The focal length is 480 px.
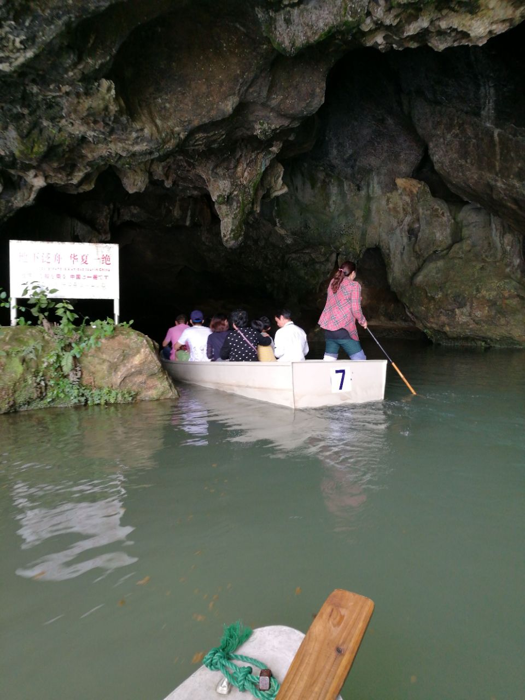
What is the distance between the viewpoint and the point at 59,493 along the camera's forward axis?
349 centimetres

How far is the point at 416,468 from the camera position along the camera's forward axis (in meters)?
3.94

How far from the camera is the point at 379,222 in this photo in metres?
14.7

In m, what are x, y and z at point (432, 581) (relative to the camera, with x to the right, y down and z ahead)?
(0.83, 1.13, 2.36)

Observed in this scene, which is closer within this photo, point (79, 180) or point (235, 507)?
point (235, 507)

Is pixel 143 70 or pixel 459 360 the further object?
pixel 459 360

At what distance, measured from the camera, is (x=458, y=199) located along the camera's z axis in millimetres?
14328

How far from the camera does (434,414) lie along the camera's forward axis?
5867 mm

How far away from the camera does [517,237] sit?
13.4 m

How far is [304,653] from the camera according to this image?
1292 mm

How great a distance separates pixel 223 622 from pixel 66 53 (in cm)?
645

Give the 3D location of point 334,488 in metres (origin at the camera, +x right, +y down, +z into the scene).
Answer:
(0.53, 1.01, 3.53)

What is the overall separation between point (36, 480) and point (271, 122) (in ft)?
24.1

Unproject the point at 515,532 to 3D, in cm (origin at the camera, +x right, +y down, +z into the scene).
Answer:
(149, 107, 283)

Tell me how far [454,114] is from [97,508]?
40.2ft

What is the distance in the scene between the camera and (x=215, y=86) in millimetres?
7547

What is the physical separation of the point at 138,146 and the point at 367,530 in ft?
23.2

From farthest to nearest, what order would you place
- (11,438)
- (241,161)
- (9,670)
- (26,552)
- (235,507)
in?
(241,161) > (11,438) > (235,507) > (26,552) > (9,670)

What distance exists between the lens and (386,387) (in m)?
7.83

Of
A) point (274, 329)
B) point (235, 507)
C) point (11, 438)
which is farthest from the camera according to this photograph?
point (274, 329)

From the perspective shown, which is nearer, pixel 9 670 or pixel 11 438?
pixel 9 670

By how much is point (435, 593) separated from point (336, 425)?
3101 mm

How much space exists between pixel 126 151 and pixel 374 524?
7139 millimetres
